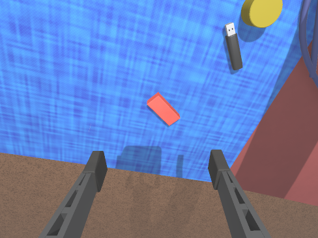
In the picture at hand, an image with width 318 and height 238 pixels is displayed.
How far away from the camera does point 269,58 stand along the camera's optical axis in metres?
0.204

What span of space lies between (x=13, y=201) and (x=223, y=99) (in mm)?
2265

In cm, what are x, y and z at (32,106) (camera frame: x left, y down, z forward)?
(16.5, -1.8, 23.9)

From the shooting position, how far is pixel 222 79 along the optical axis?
0.721 feet

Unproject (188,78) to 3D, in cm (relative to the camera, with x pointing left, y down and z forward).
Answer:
(-3.8, -5.2, 21.8)

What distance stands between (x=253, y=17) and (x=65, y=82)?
8.74 inches

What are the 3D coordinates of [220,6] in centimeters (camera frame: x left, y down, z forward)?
(-6.5, -11.9, 17.3)

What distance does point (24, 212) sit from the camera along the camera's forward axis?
1900 millimetres

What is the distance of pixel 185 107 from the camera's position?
0.242 metres

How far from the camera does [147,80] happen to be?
0.722ft

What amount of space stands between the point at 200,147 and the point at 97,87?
0.582 ft

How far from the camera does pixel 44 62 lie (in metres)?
0.207

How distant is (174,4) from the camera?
17.2 cm

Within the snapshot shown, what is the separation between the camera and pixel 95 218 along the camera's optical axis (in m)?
2.001

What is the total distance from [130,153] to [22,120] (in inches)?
6.13

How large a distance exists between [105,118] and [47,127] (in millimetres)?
83

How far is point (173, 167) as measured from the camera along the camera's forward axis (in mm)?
310
